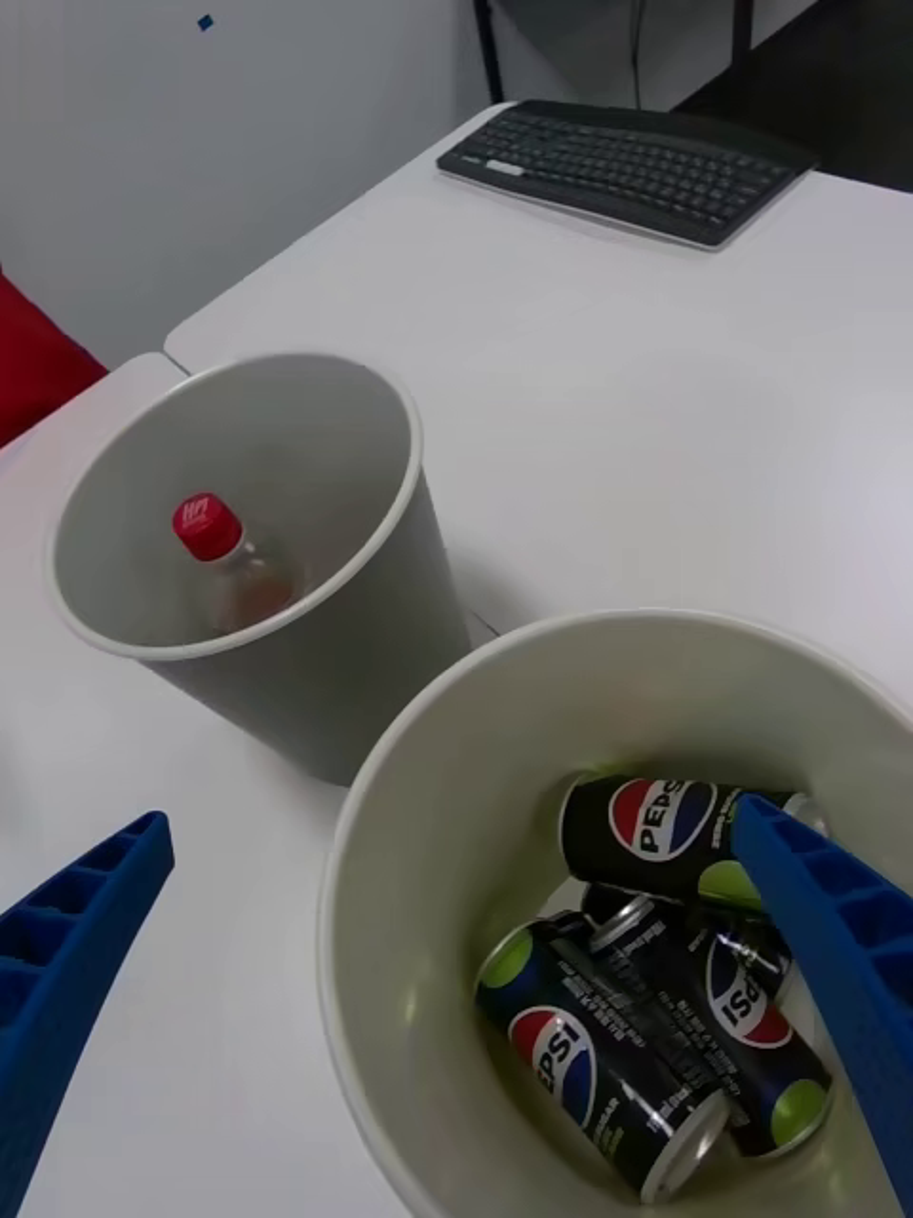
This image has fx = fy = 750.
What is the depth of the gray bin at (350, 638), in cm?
39.4
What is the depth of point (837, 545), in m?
0.524
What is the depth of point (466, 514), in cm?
63.0
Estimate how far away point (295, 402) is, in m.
0.453
